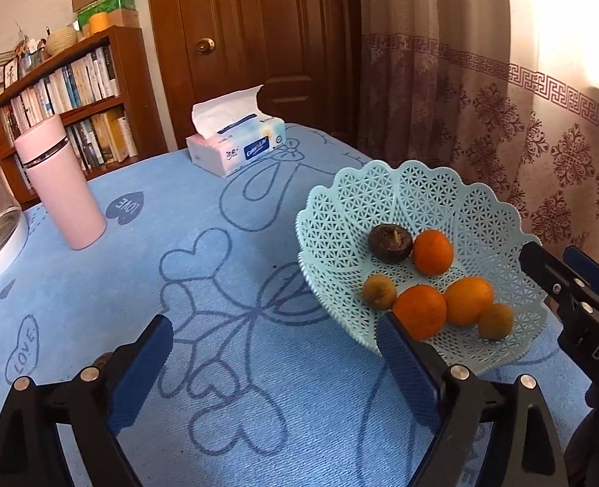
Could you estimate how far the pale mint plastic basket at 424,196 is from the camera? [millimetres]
263 mm.

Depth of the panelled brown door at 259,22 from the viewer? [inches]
30.7 in.

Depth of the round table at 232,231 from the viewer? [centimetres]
26.9 cm.

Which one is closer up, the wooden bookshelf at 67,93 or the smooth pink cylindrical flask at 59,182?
The smooth pink cylindrical flask.

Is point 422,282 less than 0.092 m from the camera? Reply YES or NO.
NO.

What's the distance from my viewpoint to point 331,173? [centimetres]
34.6 cm.

